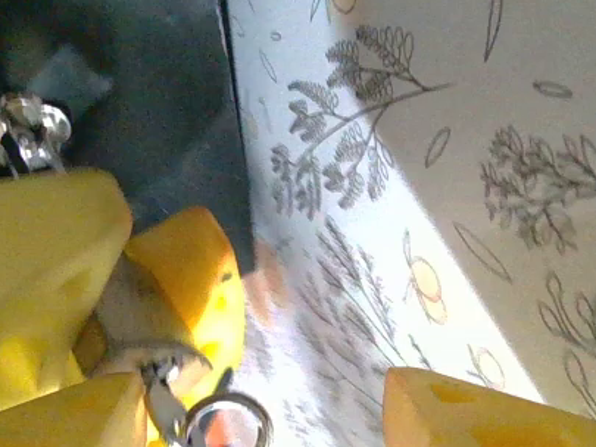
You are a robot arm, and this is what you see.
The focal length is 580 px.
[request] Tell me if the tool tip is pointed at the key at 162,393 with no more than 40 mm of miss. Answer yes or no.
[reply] yes
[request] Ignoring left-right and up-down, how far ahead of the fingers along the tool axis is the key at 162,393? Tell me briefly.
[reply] About 8 mm.
